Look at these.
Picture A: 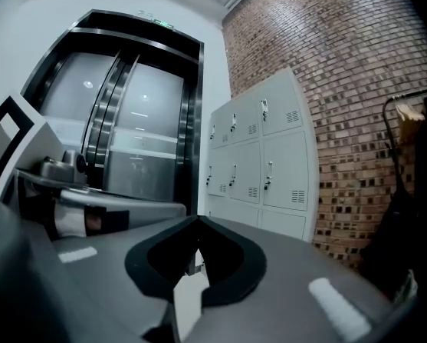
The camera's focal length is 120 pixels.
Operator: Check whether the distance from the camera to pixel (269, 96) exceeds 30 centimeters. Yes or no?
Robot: yes
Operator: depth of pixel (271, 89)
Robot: ~67.2 centimeters
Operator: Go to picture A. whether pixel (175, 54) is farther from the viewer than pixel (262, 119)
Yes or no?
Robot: yes
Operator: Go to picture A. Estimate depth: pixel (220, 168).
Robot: ~105.1 centimeters
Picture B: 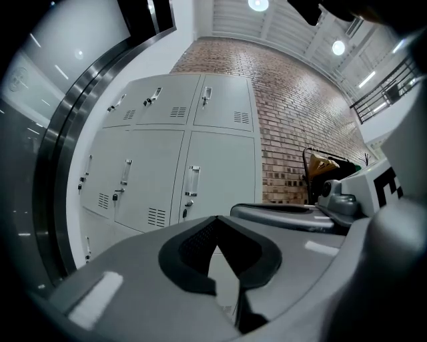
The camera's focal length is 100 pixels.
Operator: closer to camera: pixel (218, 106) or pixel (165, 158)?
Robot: pixel (165, 158)
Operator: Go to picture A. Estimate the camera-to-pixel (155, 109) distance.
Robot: ~106.6 centimeters
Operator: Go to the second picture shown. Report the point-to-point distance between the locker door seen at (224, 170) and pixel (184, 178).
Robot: ~14.7 centimeters
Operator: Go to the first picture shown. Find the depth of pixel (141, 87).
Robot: ~95.3 centimeters
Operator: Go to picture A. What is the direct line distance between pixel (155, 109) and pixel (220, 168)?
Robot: ~94.9 centimeters
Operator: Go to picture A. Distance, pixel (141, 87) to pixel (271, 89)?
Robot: ~130.7 centimeters
